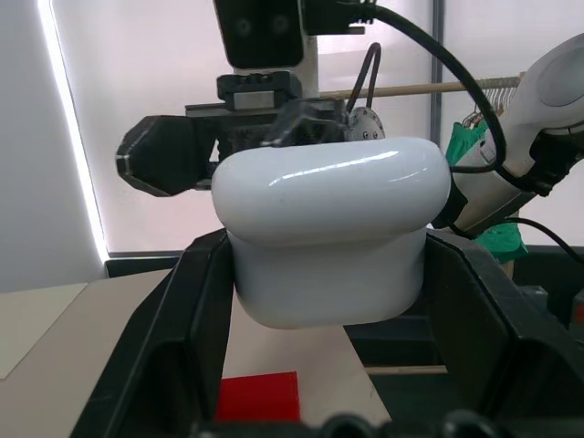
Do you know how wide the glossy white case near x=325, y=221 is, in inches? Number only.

1.8

